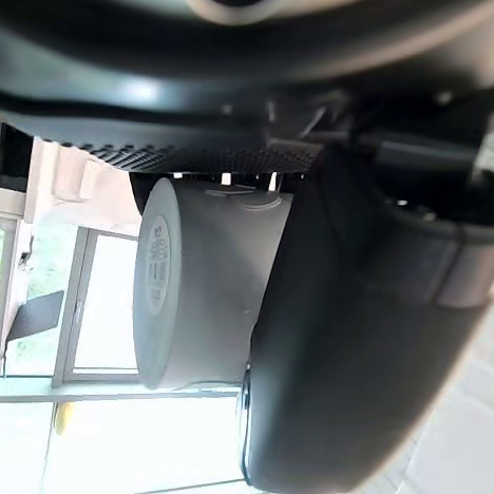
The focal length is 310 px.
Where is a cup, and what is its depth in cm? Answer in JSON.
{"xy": [203, 293], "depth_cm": 7.5}
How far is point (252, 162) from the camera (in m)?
0.072
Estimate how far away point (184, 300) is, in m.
0.074
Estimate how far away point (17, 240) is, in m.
1.324
